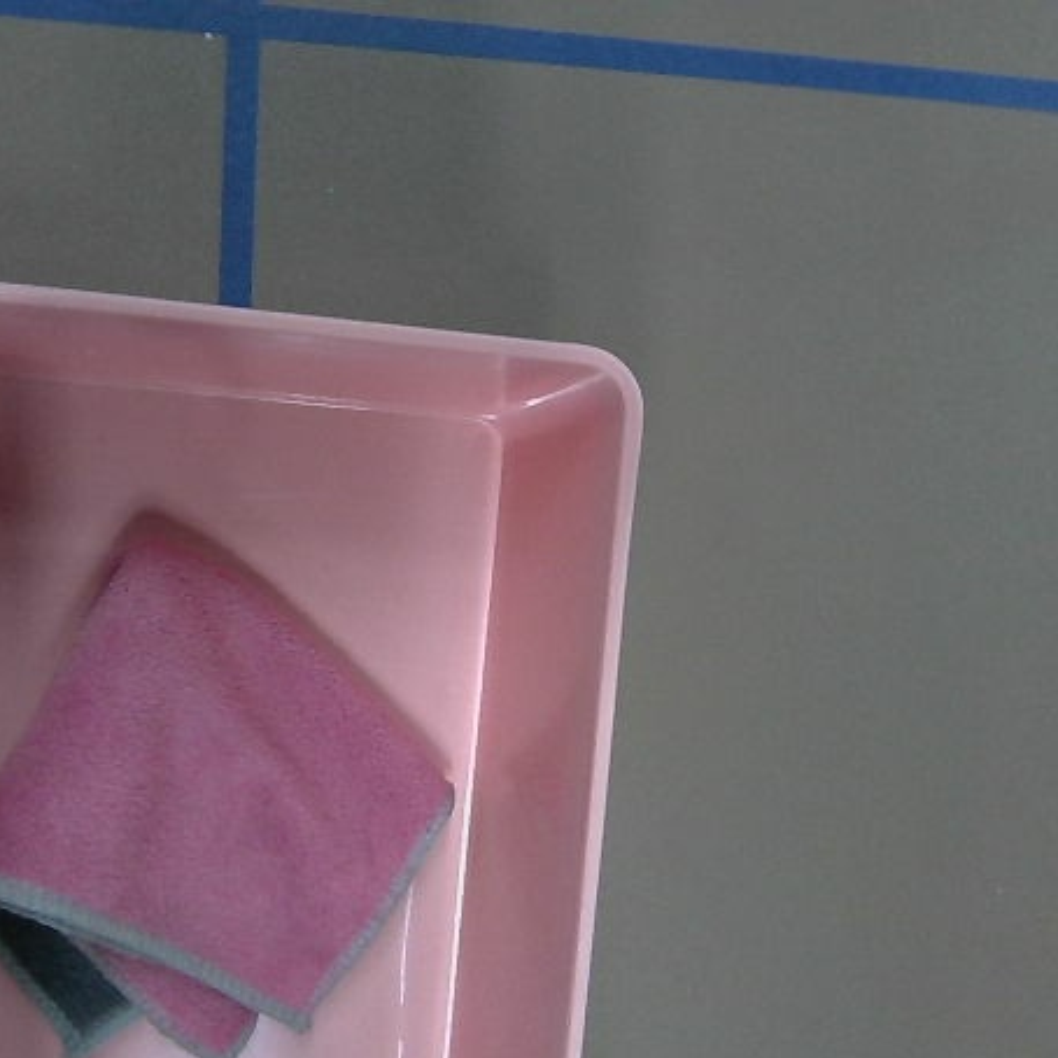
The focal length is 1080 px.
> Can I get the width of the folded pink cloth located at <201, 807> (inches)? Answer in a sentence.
The folded pink cloth located at <201, 807> is roughly 4.9 in across.
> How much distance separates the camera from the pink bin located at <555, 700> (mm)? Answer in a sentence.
The pink bin located at <555, 700> appears at a camera distance of 283 mm.
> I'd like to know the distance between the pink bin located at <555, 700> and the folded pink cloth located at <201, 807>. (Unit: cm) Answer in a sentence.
The estimated distance from the folded pink cloth located at <201, 807> to the pink bin located at <555, 700> is 11.2 cm.
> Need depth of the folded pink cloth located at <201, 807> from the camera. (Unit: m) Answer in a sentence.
The folded pink cloth located at <201, 807> sits 0.317 m from the camera.
